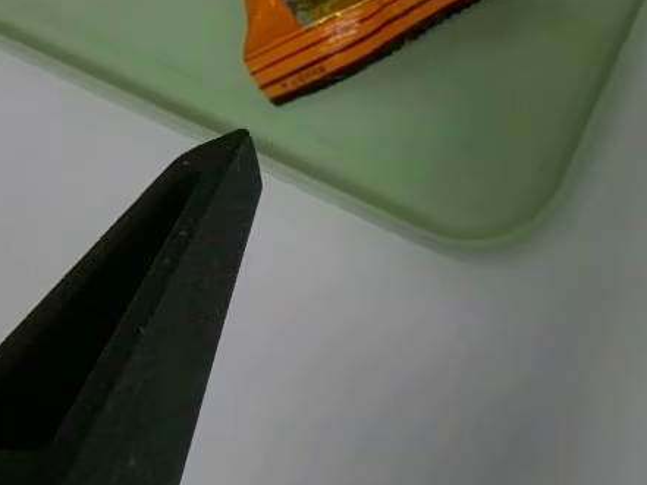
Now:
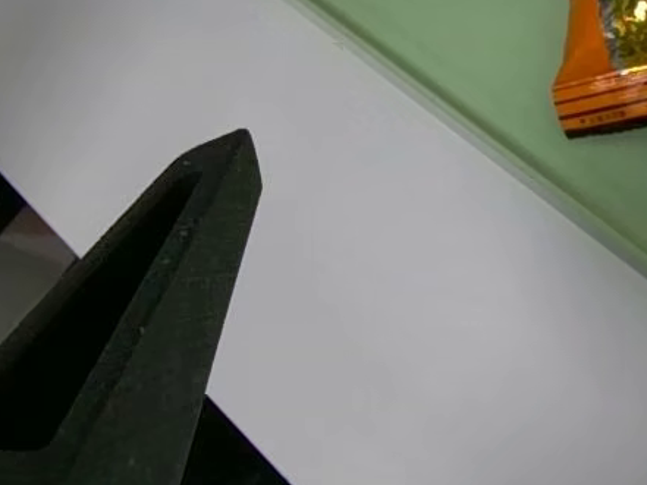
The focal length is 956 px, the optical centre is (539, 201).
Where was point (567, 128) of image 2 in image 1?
[271, 96]
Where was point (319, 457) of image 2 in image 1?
out of view
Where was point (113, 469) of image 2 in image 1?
on the gripper
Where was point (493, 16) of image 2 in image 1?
out of view
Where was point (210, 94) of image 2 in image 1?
out of view
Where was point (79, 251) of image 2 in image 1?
out of view
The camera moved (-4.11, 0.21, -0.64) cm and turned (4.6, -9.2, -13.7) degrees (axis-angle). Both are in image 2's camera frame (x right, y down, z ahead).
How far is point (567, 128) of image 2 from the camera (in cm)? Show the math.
In image 1: (271, 96)
Lens distortion: small
Without the rotation = (271, 96) rotated by (-4.6, 9.2, 13.7) degrees = (453, 134)
Shift in x = 453 - 567 = -114 px
Pixels from centre = 453 - 539 = -86 px
Depth = (focal length × move right - pixels from centre × move ahead) / shift = (956 × (-4.11) - (-86) × (-0.64)) / (-114) = (-3929.16 - 55.04) / (-114) = -3984.2 / (-114) = 34.9 cm
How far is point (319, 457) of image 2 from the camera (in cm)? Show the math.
In image 1: out of view, so can't triangulate
Estimated depth ≈ 34.9 cm
